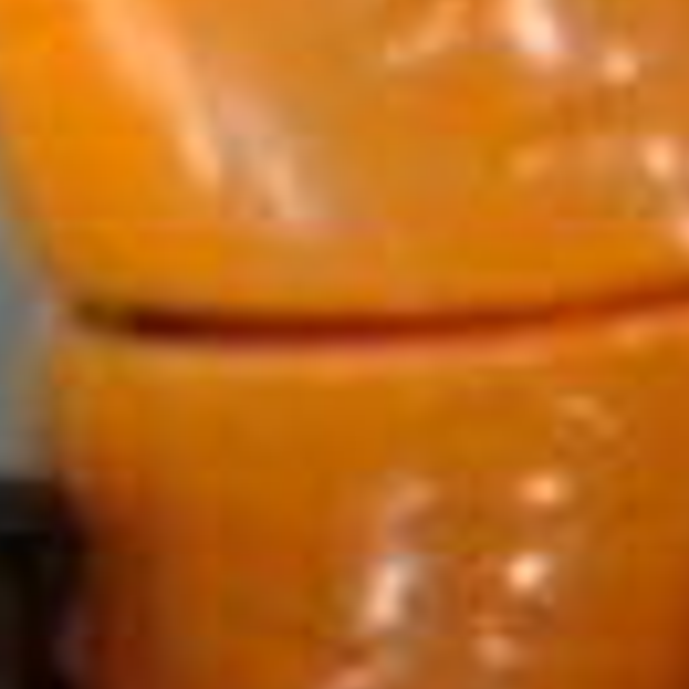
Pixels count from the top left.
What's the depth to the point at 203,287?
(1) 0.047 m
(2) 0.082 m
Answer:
1
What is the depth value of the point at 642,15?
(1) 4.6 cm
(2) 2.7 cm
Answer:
1
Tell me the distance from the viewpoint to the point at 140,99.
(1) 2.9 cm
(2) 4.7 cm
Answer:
2
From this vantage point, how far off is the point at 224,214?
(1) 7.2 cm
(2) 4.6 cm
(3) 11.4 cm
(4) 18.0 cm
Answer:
2
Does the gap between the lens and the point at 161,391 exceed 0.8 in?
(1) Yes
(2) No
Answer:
1
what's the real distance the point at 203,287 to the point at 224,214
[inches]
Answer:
0.1 in
